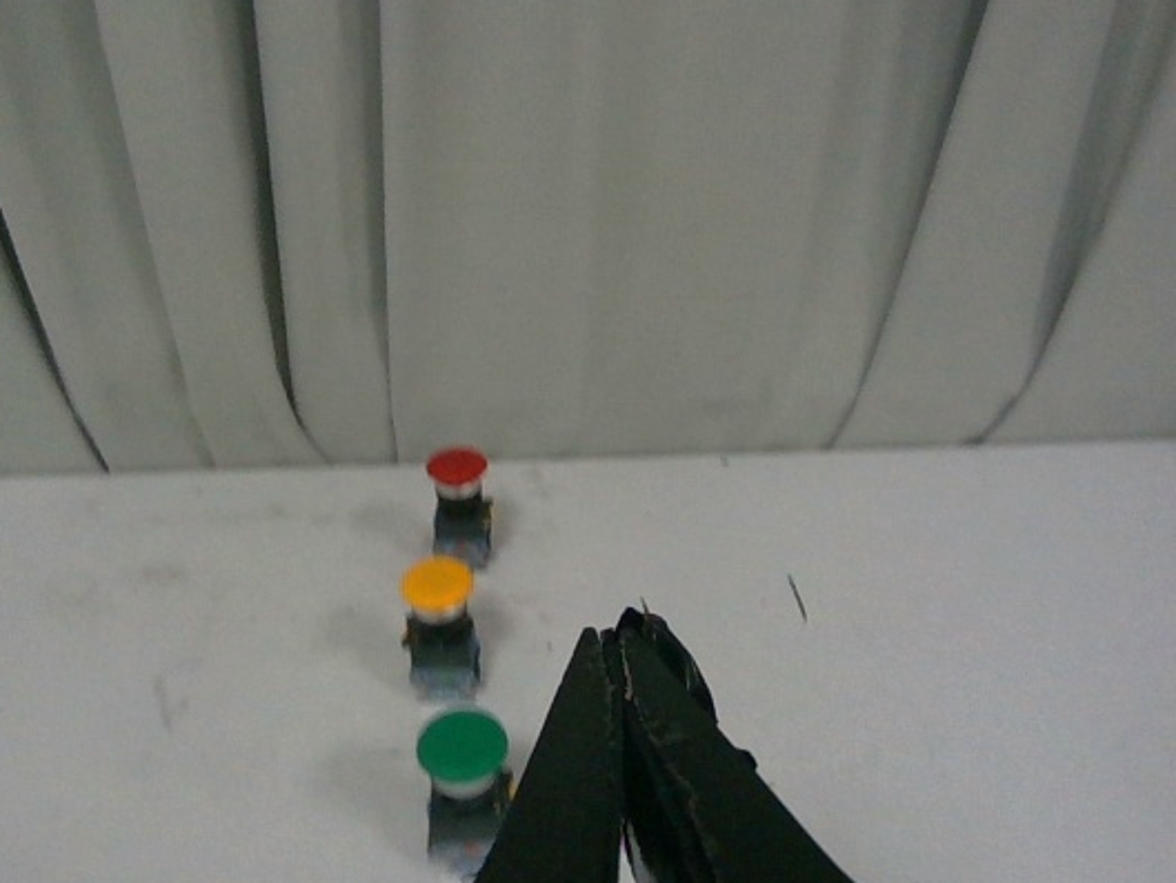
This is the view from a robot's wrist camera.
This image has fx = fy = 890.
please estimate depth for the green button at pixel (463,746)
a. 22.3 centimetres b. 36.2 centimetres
b

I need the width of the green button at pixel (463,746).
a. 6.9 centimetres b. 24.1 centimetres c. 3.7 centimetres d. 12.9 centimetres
c

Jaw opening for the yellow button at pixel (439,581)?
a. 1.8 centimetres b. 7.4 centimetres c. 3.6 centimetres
c

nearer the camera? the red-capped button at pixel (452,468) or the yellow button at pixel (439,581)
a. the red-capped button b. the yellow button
b

